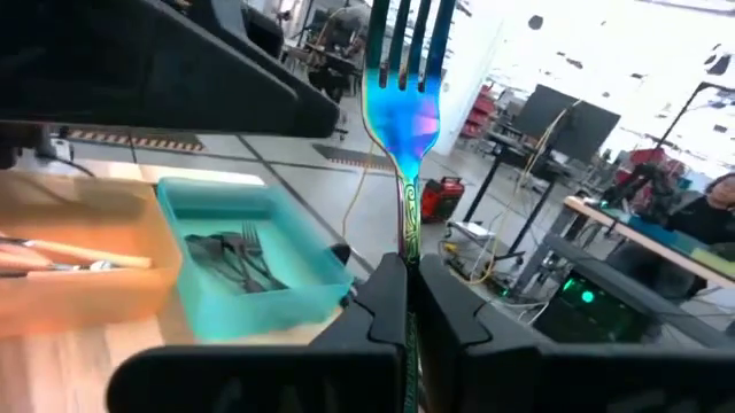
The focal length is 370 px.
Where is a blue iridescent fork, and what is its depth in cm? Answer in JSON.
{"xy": [399, 96], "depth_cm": 11.1}
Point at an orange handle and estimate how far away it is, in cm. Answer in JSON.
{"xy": [67, 250], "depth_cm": 39.7}
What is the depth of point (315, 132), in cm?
12.3
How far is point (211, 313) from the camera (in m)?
0.37
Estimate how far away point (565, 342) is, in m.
2.51
